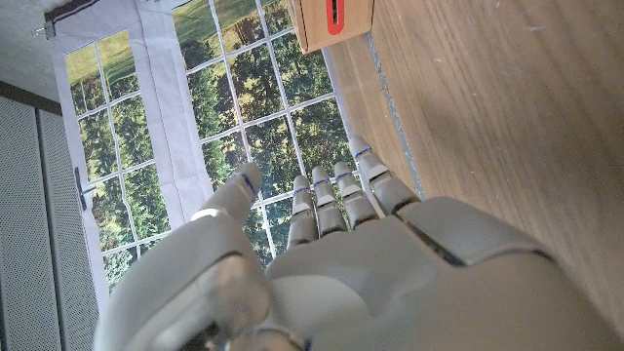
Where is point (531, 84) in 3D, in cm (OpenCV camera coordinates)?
(10.9, -4.3, 10.5)

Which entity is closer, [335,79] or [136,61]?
[335,79]

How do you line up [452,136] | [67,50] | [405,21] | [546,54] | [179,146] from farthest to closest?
[67,50] → [179,146] → [405,21] → [452,136] → [546,54]

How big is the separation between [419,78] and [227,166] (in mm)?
503

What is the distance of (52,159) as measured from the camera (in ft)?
2.174

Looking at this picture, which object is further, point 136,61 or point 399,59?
point 136,61

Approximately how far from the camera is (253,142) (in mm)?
577

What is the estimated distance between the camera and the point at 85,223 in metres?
0.637

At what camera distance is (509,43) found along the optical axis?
0.363ft

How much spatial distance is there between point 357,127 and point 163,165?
1.768 feet

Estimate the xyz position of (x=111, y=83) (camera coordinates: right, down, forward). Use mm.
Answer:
(-588, -271, 652)

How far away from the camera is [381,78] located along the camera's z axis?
0.275 meters

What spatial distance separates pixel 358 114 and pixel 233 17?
470mm

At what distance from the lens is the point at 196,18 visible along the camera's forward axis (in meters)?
0.627

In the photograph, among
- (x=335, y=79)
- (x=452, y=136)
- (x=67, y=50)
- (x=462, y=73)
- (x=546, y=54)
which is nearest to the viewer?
(x=546, y=54)

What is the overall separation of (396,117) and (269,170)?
1.207 feet

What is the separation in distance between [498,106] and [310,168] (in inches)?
17.13

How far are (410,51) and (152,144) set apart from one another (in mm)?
685

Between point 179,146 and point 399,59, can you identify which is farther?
point 179,146

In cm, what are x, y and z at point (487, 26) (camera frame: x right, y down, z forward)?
(9.9, -7.8, 11.9)

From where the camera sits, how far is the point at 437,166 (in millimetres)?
205

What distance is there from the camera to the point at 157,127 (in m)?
0.623

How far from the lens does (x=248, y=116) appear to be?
584 millimetres
